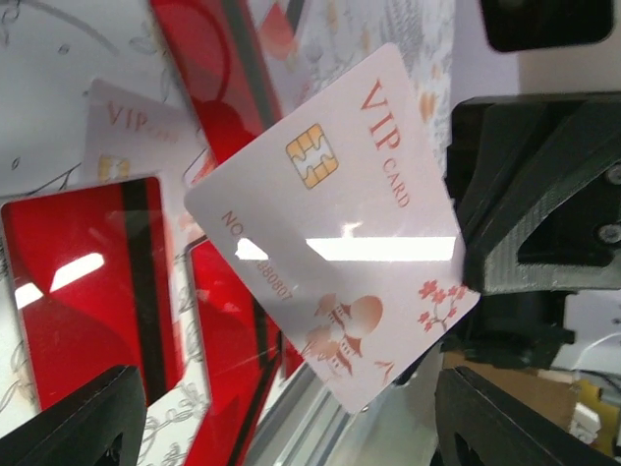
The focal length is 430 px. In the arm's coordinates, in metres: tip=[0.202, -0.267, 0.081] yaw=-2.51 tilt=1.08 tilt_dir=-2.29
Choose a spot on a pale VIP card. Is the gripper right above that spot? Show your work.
Pale VIP card: pixel (320, 210)
Spot straight below the gripper: (84, 321)
Gap right in the picture ≈ 0.006 m
Gap up in the picture ≈ 0.040 m
Picture right, in the arm's axes = (cos(yaw), sin(yaw)) = (cos(-2.51), sin(-2.51)) = (-0.807, -0.590)
Picture up, in the arm's axes = (-sin(yaw), cos(yaw)) = (0.590, -0.807)
Move = gap right × picture right + gap up × picture up = 0.006 × (-0.807, -0.590) + 0.040 × (0.590, -0.807) = (0.019, -0.036) m
New position = tip + move = (0.202, -0.267) + (0.019, -0.036) = (0.221, -0.303) m
Length of the move = √(0.019² + (-0.036)²) = 0.041 m
Lined up (within 0.02 m)? 0.041 ≥ 0.02, so no
